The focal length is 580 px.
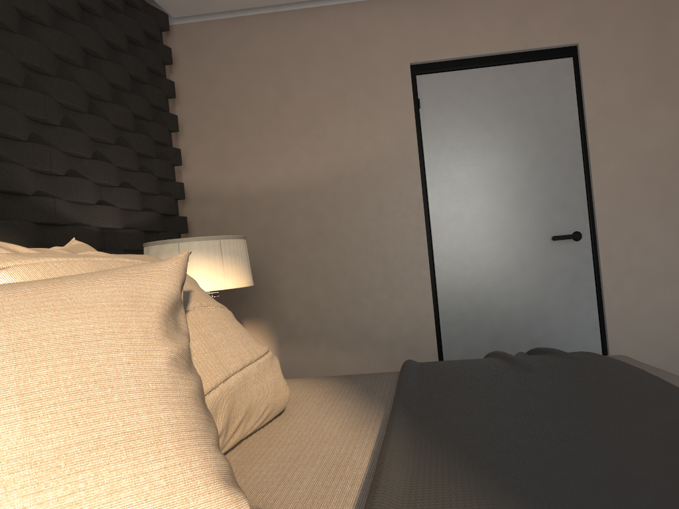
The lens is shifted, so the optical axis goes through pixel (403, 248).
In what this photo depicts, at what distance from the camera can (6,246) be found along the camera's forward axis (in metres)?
1.24

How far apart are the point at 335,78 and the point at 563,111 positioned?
54.5 inches

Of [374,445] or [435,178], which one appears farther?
[435,178]

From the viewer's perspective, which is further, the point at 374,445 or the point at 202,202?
the point at 202,202

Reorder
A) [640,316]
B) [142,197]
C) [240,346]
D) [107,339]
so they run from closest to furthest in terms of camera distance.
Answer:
[107,339], [240,346], [142,197], [640,316]

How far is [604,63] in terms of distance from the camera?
3414mm

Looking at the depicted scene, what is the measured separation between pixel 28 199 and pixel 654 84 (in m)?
3.19

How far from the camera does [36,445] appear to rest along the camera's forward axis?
58cm

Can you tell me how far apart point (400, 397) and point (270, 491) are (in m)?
0.41

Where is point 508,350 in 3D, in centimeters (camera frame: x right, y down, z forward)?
(63, 61, 350)

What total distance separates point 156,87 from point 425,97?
1.52 metres

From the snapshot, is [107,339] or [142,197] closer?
[107,339]

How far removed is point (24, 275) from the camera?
0.91 m

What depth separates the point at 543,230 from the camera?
11.4 feet

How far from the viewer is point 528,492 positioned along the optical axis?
0.74 meters

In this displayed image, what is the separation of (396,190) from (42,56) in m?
1.88

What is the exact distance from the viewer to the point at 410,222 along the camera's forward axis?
3492mm

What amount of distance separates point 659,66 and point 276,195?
2387 mm

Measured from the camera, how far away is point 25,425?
59cm

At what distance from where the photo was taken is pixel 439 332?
11.5ft

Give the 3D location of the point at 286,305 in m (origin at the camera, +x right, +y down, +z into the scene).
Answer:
(-0.71, 0.34, 3.54)

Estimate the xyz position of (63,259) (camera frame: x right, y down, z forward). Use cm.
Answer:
(-58, 2, 99)

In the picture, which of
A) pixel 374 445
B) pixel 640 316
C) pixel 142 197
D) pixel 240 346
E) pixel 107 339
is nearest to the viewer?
pixel 107 339
